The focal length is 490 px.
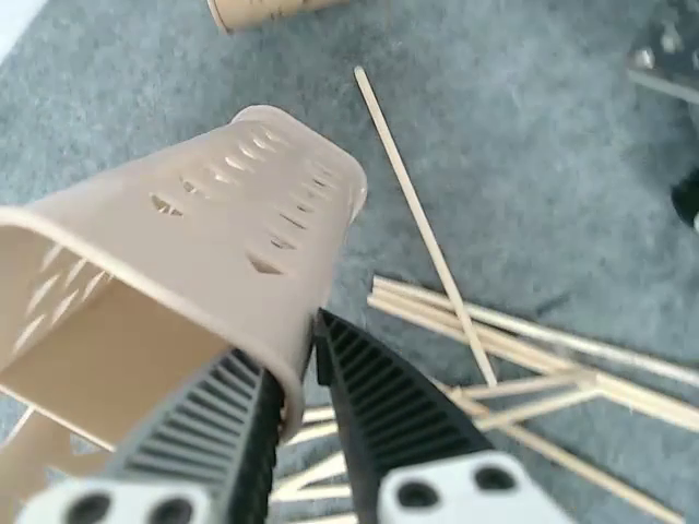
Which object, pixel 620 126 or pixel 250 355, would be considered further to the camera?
pixel 620 126

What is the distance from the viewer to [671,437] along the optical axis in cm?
25.4

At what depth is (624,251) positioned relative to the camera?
0.27m

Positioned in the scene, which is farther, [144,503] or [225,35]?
[225,35]

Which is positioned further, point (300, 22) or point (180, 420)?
point (300, 22)

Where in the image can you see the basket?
(240,217)

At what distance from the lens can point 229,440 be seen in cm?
9.0

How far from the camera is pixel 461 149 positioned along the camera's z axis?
28.5 cm

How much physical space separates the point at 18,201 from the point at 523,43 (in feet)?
1.14

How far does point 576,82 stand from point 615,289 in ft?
0.38

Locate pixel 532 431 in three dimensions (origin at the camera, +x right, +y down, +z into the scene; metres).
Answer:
(0.100, 0.093, 0.268)

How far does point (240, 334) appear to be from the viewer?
0.359 ft

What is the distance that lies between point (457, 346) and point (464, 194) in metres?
0.09

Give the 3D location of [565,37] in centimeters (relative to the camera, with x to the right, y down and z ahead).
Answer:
(12.1, -12.4, 27.6)

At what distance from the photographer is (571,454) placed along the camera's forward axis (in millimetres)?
264

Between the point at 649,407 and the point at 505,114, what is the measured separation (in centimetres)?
17.5

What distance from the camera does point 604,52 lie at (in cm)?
27.1

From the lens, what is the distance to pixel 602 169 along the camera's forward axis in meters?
0.27
